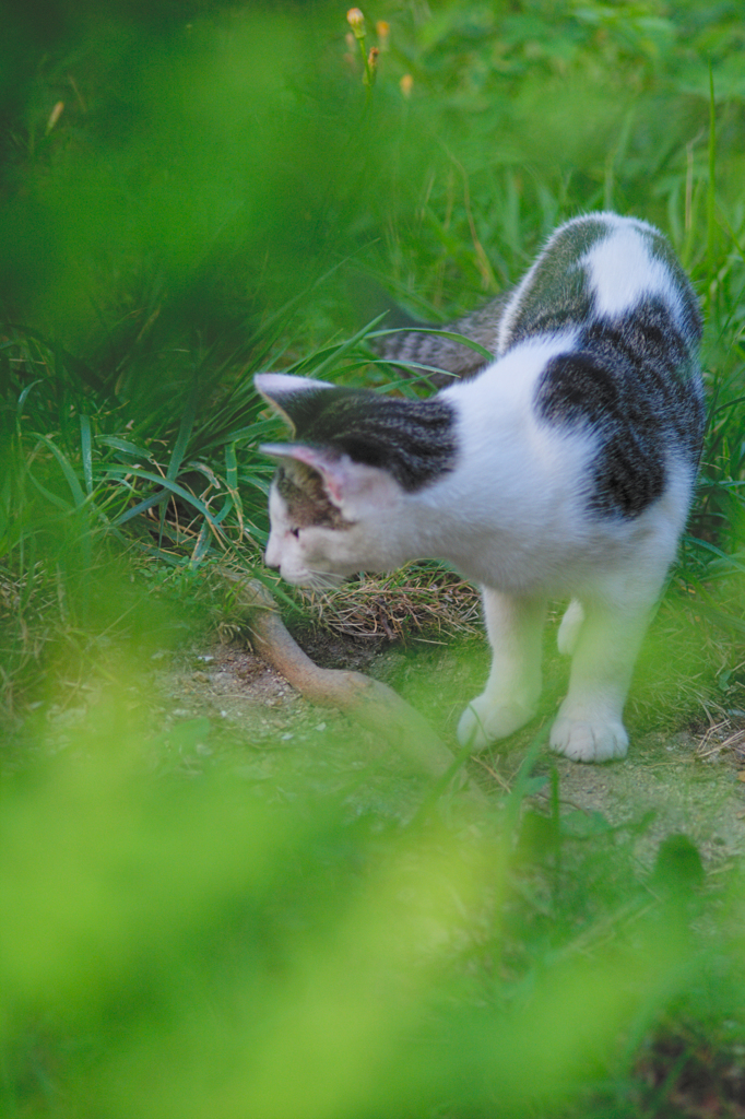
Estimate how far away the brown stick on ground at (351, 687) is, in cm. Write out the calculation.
Endpoints: (222, 571), (454, 761)
Actual size ≈ 13.8 cm
Apparent size = √((454 − 222)² + (761 − 571)²) = 300 px
Focal length ≈ 6470 px
Depth = focal length × actual size ÷ apparent size = 6470 × 13.8 ÷ 300 = 297.6 cm
